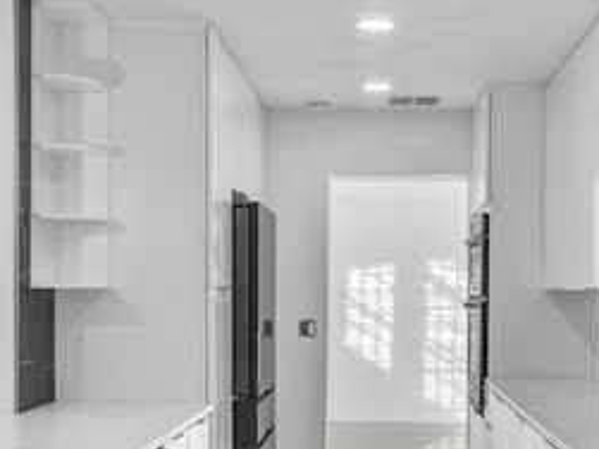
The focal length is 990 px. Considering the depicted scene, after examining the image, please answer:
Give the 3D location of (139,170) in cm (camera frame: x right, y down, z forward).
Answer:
(-65, -22, 422)

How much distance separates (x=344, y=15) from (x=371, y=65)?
883 mm

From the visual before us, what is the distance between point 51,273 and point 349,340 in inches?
244

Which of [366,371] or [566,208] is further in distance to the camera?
[366,371]

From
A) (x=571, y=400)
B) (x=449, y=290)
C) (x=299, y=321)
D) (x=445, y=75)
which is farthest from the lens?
(x=449, y=290)

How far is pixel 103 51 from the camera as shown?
4.23 m

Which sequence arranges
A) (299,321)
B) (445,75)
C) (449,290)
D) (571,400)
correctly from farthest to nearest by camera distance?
(449,290) → (299,321) → (445,75) → (571,400)

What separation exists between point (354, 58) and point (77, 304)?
1.71 m

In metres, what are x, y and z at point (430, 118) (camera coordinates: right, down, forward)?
(0.81, -0.65, 6.08)

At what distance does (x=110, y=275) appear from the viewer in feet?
13.8

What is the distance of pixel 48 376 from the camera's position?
4.09 meters

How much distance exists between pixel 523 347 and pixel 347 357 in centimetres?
500

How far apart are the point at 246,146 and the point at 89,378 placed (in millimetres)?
1650

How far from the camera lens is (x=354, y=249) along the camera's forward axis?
9.96 meters

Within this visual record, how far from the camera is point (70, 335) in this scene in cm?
418

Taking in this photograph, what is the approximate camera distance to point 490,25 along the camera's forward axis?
13.4 feet

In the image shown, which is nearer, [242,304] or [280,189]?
[242,304]

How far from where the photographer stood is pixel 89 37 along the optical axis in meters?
4.21

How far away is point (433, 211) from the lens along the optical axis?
987cm

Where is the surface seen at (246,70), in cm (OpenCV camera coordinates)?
(-25, -76, 507)

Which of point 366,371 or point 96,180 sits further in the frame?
point 366,371

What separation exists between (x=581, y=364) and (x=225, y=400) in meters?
1.88

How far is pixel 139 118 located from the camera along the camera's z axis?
423 centimetres
